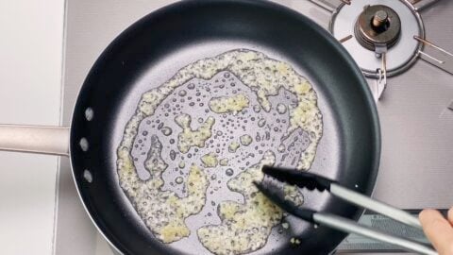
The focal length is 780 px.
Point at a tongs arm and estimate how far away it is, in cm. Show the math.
Location: (340, 193)
Opposite edges: (264, 166), (421, 225)
Span in pixels = sqrt((421 - 264)**2 + (225 - 166)**2) = 168 px
Actual span ~ 14.9 cm
Depth = focal length * actual span / span in pixels = 780 * 14.9 / 168 = 69.2 cm
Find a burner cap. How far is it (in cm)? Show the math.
Location: (377, 26)
Opposite edges: (356, 36), (398, 18)
Span in pixels = sqrt((398 - 356)**2 + (36 - 18)**2) = 46 px
Actual span ~ 4.8 cm
Depth = focal length * actual span / span in pixels = 780 * 4.8 / 46 = 81.4 cm
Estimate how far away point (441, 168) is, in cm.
82.1
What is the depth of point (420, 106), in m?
0.834
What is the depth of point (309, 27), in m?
0.807
